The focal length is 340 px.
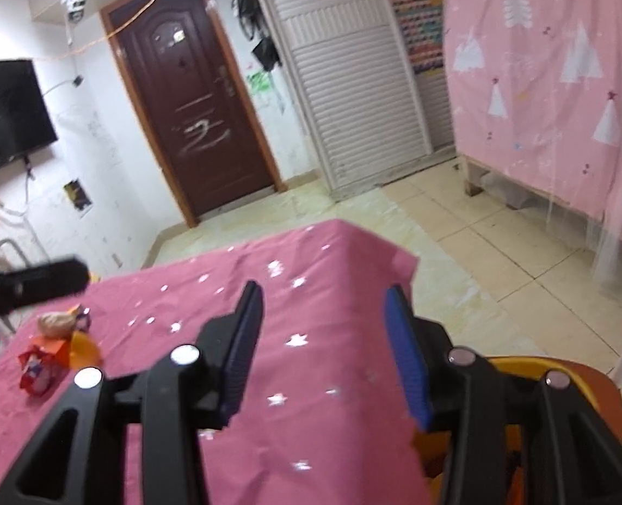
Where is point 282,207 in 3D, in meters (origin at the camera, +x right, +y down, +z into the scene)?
(-0.215, -0.333, 2.476)

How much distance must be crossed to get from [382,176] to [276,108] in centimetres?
100.2

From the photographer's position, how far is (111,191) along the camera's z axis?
2.130 meters

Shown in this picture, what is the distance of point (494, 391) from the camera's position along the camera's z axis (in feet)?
0.209

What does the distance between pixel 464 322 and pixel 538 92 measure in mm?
900

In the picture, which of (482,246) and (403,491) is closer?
(403,491)

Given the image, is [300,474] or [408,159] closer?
[300,474]

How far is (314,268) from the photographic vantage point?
31.4 centimetres

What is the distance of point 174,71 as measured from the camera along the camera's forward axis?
7.255 ft

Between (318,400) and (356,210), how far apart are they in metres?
1.900

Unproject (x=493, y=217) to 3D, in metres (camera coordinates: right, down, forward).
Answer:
(0.895, -0.151, 1.465)

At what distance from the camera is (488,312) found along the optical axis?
1.061 m

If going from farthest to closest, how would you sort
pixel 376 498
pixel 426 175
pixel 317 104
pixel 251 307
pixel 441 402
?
pixel 426 175, pixel 317 104, pixel 376 498, pixel 251 307, pixel 441 402

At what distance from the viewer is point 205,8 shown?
1982mm

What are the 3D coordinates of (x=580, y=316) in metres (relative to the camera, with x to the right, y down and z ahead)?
(0.901, 0.251, 0.849)

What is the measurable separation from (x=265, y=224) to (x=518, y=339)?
1.792m

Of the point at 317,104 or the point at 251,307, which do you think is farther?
the point at 317,104

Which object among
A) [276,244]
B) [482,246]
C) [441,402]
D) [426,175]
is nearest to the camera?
[441,402]

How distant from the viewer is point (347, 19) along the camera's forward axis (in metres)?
1.653

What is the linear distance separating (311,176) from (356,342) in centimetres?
259.5

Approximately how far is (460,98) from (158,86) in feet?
7.275

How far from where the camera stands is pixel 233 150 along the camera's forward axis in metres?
2.588

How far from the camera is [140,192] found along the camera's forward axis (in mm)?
2551
